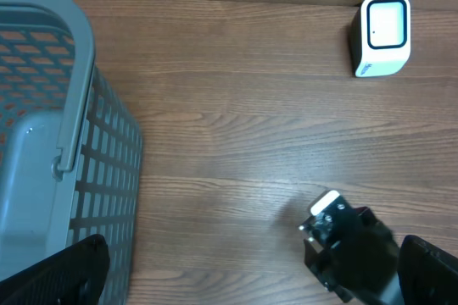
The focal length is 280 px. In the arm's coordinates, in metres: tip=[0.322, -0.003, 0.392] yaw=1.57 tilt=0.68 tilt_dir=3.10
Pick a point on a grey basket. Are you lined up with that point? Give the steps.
Grey basket: at (59, 139)
Spot straight below the gripper: (240, 222)
Offset right in the picture: about -0.149 m
Offset up in the picture: about 0.070 m
Picture right, in the arm's axes = (cos(yaw), sin(yaw)) = (cos(1.57), sin(1.57)) = (0.001, 1.000)
Picture up, in the arm's axes = (-sin(yaw), cos(yaw)) = (-1.000, 0.001)
Move = offset right * picture right + offset up * picture up = -0.149 * (0.001, 1.000) + 0.070 * (-1.000, 0.001) = (-0.070, -0.149) m
New position = tip + move = (0.322, -0.003) + (-0.070, -0.149) = (0.252, -0.152) m
Length of the move = sqrt((-0.070)^2 + (-0.149)^2) = 0.165 m
Lined up (within 0.02 m)? 0.165 >= 0.02, so no
